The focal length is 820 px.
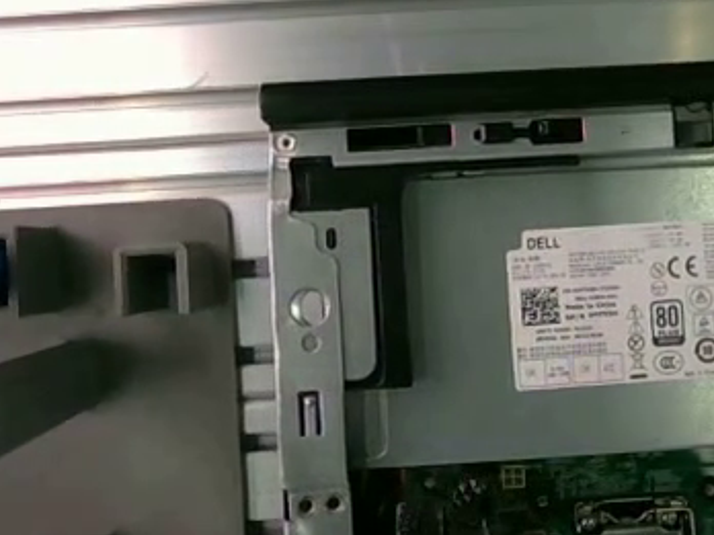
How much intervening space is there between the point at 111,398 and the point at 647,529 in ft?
0.80

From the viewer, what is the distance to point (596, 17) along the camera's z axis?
0.37 meters

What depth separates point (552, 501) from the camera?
357 millimetres

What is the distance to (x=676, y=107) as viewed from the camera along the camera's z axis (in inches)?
7.99

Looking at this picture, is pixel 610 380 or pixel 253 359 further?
pixel 253 359

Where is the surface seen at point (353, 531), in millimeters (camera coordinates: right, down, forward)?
(-1, 68, 215)

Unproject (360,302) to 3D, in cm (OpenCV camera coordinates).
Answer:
(0.1, 0.9, 20.5)

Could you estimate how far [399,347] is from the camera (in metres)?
0.21

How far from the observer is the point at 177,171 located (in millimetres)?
375

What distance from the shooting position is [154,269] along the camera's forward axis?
35.2 centimetres

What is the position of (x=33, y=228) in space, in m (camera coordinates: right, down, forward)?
(-0.137, -0.017, 0.350)

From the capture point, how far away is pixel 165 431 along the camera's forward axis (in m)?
0.37

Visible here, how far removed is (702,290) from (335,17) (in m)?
0.22

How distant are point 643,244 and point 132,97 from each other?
0.25 meters

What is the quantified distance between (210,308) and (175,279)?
0.070ft

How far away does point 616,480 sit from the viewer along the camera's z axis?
35.7 centimetres

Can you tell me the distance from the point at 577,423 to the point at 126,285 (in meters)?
0.19

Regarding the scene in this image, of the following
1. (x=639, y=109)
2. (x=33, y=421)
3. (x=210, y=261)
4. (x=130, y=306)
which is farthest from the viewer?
(x=210, y=261)

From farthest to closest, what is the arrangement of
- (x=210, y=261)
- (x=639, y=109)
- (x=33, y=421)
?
(x=210, y=261) > (x=33, y=421) > (x=639, y=109)

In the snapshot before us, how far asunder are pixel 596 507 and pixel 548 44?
8.22 inches

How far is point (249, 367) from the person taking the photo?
0.38 m

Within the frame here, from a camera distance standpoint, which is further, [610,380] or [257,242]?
[257,242]

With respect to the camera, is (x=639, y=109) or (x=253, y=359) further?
(x=253, y=359)
